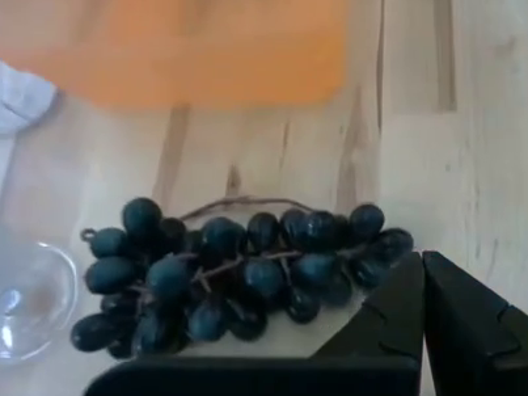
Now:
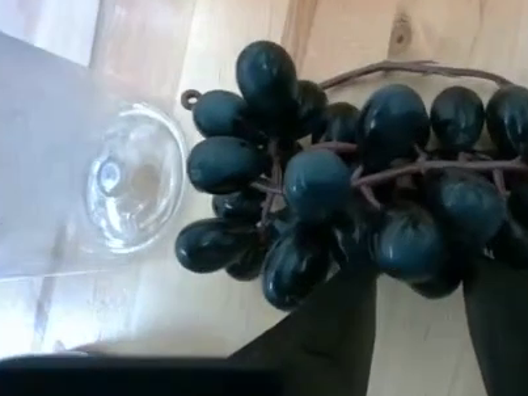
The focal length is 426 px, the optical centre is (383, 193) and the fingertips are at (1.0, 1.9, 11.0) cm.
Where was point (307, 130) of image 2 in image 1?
[172, 247]
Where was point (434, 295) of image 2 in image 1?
[248, 338]
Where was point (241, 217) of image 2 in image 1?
[122, 310]
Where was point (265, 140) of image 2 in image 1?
[141, 257]
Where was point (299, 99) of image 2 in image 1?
[165, 229]
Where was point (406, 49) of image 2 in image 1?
[237, 190]
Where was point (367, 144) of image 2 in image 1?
[202, 253]
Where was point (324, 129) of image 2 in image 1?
[183, 246]
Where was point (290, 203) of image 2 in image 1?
[154, 297]
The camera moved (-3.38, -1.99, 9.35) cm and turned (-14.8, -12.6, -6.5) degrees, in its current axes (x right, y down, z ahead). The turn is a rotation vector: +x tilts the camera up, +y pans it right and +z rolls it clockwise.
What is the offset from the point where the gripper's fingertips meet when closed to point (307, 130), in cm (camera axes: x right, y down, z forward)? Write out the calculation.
In image 1: (172, 247)
Lens distortion: small, but the parallax is too slight for a reliable depth
Depth ≈ 12.9 cm
Right of the camera = (x − centre x) × depth ÷ focal length = (307 − 383) × 12.9 ÷ 426 = -2.3 cm
Down from the camera = (y − centre y) × depth ÷ focal length = (130 − 193) × 12.9 ÷ 426 = -1.9 cm
Offset = (right, down, depth) − fingertips = (-2.3, -1.9, 12.9) − (1.0, 1.9, 11.0) = (-3.3, -3.8, 1.9) cm
Would closing now pinch that exact spot? no
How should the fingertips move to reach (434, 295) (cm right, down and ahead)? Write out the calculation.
In image 1: (248, 338)
Lens distortion: small
With the camera's turn undone = (248, 338) rotated by (14.8, 12.6, 6.5) degrees = (342, 209)
Disparity in x = 342 − 434 = -92 px
Pixels from centre = 342 − 383 = -41 px
Depth = (focal length × move right − pixels from centre × move ahead) ÷ disparity = (426 × (-3.38) − (-41) × 9.35) ÷ (-92) = (-1439.88 − (-383.35)) ÷ (-92) = -1056.53 ÷ (-92) = 11.5 cm
Right of the camera = (x − centre x) × depth ÷ focal length = (434 − 383) × 11.5 ÷ 426 = 1.4 cm
Down from the camera = (y − centre y) × depth ÷ focal length = (295 − 193) × 11.5 ÷ 426 = 2.8 cm
Offset = (right, down, depth) − fingertips = (1.4, 2.8, 11.5) − (1.0, 1.9, 11.0) = (0.4, 0.9, 0.5) cm
Would closing now pinch that exact spot? maybe
